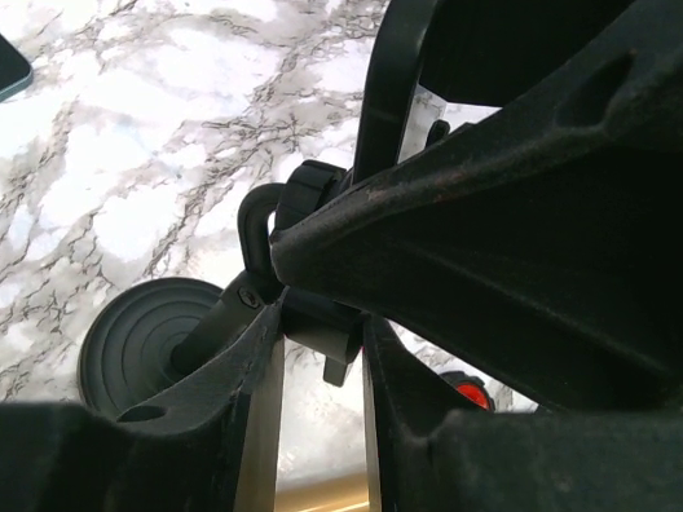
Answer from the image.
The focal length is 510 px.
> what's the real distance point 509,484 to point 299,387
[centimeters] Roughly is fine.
33
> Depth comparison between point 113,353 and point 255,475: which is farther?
point 113,353
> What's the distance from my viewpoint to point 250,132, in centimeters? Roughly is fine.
40
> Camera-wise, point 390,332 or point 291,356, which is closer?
point 390,332
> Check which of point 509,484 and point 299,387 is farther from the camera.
point 299,387
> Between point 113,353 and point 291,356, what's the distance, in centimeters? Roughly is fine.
12
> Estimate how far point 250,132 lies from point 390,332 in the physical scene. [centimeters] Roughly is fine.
32
